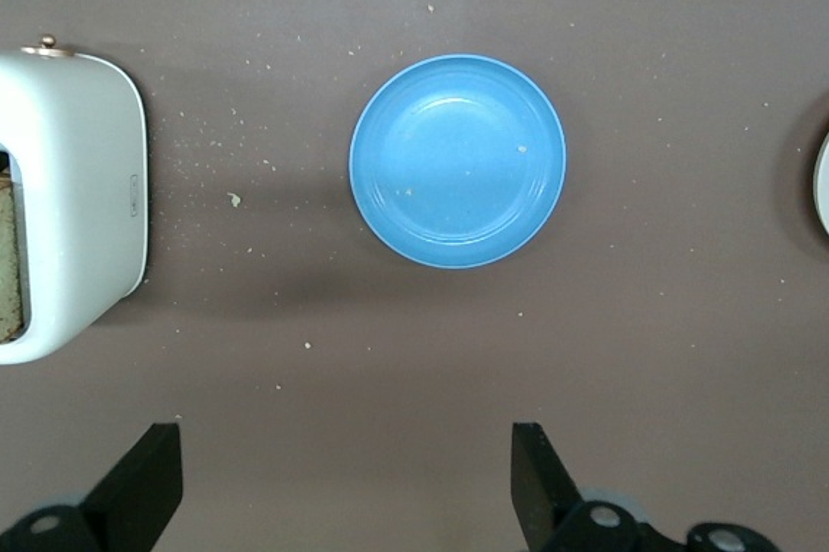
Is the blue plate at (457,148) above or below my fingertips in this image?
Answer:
above
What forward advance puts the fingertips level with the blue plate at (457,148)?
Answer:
around 374 mm
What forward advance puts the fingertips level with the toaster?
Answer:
around 219 mm
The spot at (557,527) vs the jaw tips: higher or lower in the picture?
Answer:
lower
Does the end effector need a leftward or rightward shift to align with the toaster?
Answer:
left
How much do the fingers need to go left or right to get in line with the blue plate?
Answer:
right: 79 mm
